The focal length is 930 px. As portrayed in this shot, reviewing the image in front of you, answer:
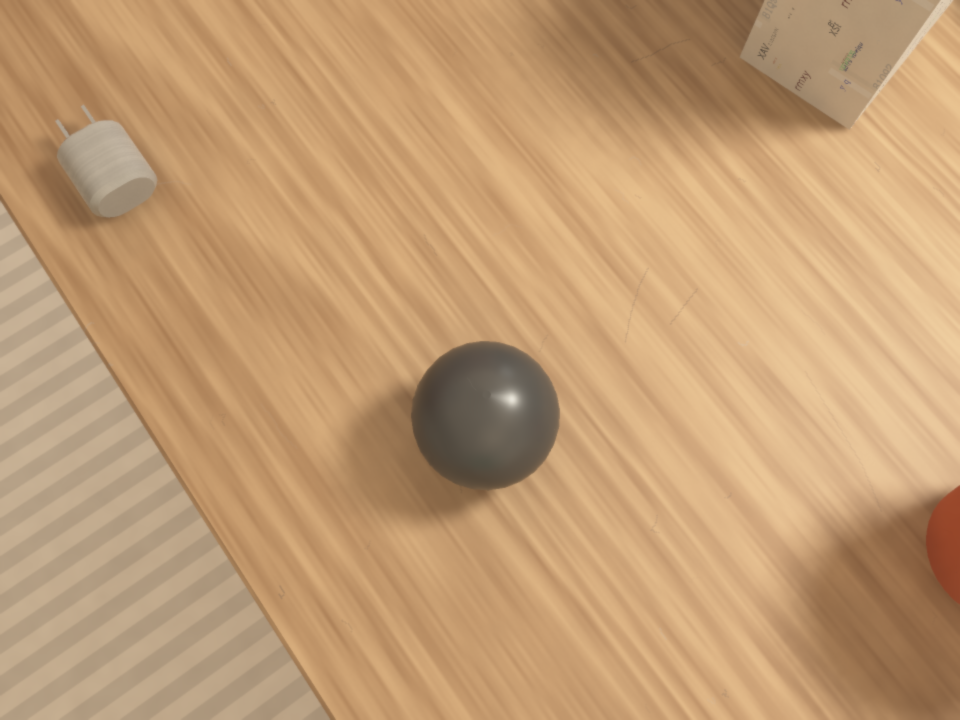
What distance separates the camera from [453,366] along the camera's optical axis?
339 millimetres

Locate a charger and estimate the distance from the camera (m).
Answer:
(106, 167), 0.393 m

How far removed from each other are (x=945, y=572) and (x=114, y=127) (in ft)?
1.263

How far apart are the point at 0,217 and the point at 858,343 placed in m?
1.333

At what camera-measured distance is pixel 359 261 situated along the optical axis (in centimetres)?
40.7

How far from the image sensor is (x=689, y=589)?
36.4 centimetres

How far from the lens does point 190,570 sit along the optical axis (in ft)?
4.023

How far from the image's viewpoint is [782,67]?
0.427m

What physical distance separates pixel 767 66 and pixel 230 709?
1040 millimetres

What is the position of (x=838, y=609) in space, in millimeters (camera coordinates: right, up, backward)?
(140, -97, -363)

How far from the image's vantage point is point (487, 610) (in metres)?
0.361

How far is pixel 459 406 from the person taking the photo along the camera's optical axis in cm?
33.0

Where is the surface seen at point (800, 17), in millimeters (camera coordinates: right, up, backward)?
(137, 146, -397)

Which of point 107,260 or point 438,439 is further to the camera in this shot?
point 107,260

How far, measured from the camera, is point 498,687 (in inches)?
13.88

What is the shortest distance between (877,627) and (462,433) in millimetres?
181

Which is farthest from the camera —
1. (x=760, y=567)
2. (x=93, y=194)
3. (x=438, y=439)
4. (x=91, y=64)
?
(x=91, y=64)
